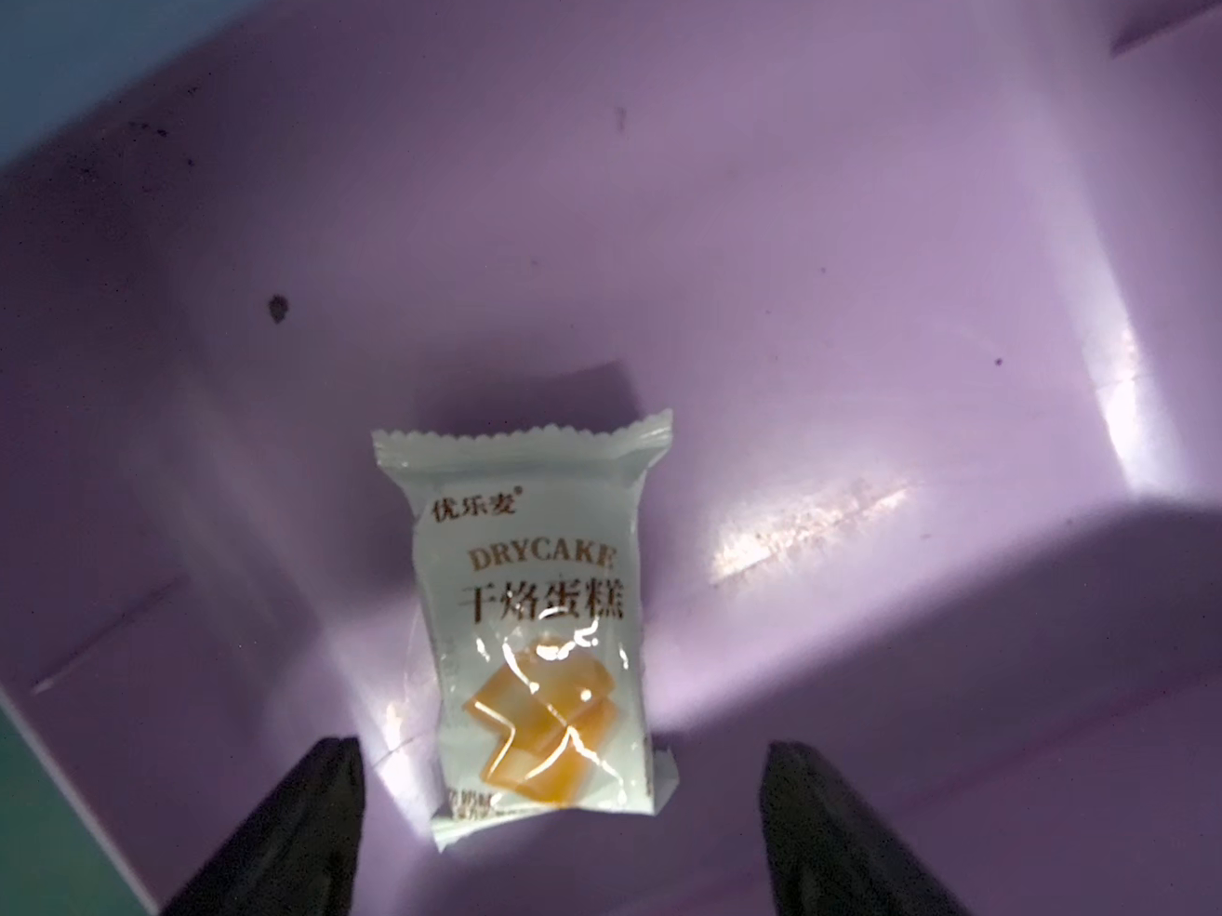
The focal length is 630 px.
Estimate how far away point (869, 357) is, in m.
0.12
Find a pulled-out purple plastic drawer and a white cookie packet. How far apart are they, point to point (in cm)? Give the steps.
Pulled-out purple plastic drawer: at (980, 188), depth: about 11.3 cm
White cookie packet: at (528, 571), depth: about 11.3 cm
Gap across the image: about 10.4 cm
Depth gap = 11.3 - 11.3 = 0.0 cm
Distance = sqrt(gap across the image^2 + depth gap^2) = sqrt(10.4^2 + 0.0^2) = 10.4 cm
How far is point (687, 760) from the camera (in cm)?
13.8
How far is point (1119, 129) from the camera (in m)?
0.11
